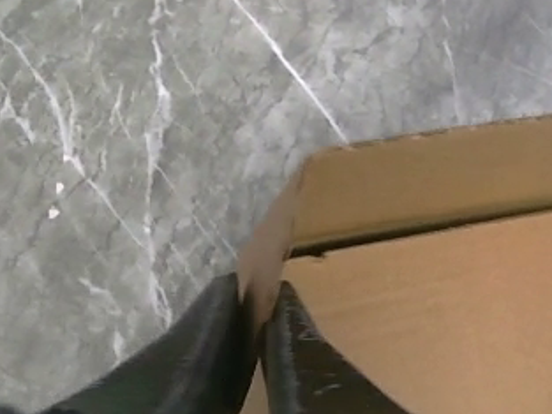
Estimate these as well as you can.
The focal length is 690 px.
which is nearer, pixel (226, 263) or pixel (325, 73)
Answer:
pixel (226, 263)
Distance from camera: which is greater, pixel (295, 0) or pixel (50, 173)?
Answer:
pixel (295, 0)
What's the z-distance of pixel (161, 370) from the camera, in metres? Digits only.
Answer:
0.093
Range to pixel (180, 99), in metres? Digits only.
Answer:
0.296
